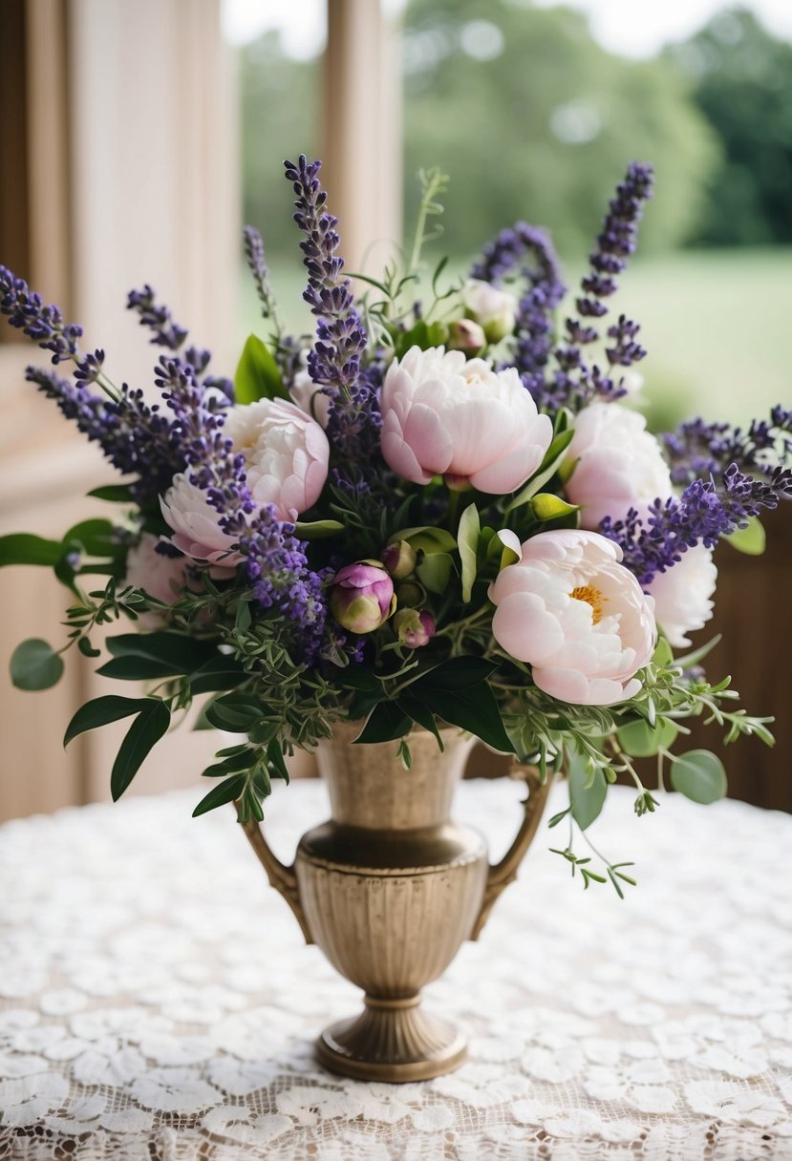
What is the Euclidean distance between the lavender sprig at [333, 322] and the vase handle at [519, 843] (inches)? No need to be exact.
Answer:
14
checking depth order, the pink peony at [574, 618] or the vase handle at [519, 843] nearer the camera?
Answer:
pink peony
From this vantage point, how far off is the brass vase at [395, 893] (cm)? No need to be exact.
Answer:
117
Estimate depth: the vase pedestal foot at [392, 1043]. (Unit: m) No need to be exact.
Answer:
1.22
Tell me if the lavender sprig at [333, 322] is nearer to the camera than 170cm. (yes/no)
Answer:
yes
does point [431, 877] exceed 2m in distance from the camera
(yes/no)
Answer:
no
